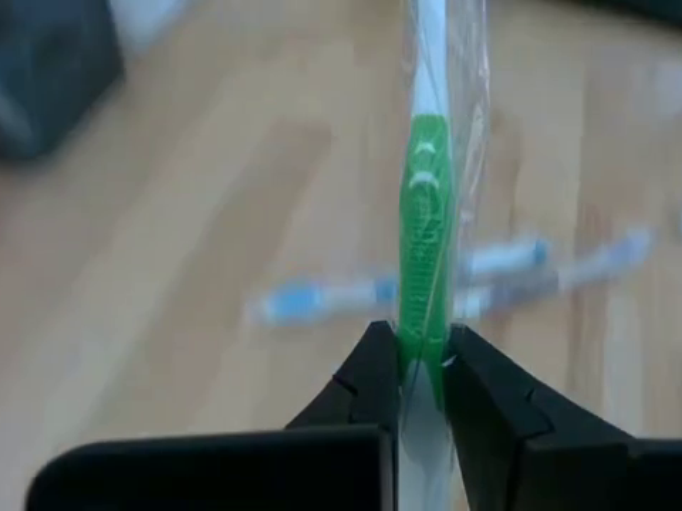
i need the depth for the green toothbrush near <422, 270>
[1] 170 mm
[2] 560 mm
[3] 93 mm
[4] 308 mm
[3]
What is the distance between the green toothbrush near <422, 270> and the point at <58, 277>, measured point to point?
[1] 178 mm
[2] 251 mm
[2]
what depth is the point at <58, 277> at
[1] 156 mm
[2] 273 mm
[2]
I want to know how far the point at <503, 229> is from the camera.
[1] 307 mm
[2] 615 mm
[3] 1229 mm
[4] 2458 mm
[1]
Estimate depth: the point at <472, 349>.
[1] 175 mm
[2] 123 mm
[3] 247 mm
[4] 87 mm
[4]
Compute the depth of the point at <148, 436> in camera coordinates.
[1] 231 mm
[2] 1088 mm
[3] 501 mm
[1]
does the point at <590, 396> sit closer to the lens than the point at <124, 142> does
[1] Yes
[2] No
[1]
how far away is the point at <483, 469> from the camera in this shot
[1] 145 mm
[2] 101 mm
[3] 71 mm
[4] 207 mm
[3]
